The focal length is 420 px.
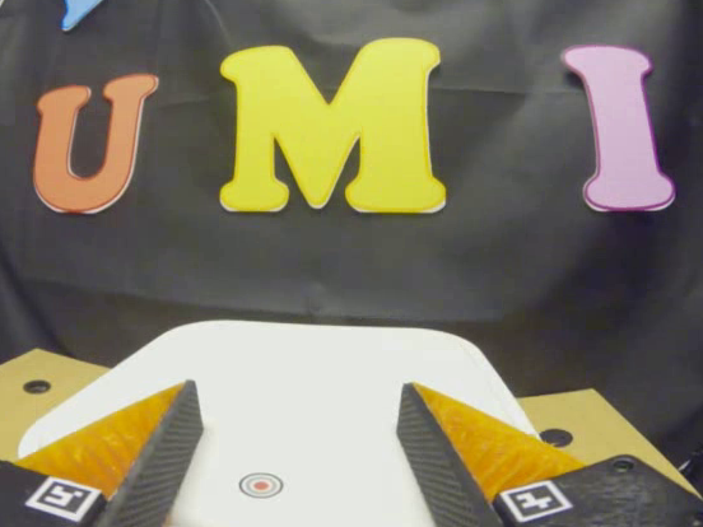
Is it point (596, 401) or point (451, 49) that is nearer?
point (451, 49)

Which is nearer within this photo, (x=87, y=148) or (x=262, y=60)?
(x=262, y=60)

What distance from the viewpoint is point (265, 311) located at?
2.101 feet

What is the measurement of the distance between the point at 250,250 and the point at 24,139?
60.8 centimetres

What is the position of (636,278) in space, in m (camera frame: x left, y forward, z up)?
(-0.459, 0.537, -0.037)

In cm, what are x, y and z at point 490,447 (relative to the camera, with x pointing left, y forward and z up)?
(-4.4, 10.8, -6.4)

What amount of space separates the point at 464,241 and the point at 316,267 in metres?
0.225

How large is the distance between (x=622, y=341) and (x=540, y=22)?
0.606 meters

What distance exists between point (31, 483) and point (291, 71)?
644 millimetres

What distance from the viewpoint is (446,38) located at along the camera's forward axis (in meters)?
0.525

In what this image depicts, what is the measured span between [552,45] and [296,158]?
0.464 meters

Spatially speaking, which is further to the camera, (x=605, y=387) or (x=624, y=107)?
(x=605, y=387)

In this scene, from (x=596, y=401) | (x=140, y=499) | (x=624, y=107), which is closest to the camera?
(x=140, y=499)

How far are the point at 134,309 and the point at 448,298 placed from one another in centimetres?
54.5

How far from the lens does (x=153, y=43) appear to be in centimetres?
58.4

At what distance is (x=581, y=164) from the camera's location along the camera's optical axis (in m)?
0.514

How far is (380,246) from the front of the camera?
597mm

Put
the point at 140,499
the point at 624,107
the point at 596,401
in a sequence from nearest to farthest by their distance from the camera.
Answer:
the point at 140,499 < the point at 624,107 < the point at 596,401

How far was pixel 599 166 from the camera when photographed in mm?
504

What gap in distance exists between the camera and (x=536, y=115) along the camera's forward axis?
51.9cm

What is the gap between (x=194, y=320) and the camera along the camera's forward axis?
657 mm

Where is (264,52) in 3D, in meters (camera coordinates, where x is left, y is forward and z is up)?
(0.133, 0.562, 0.384)

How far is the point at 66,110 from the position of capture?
0.618 m
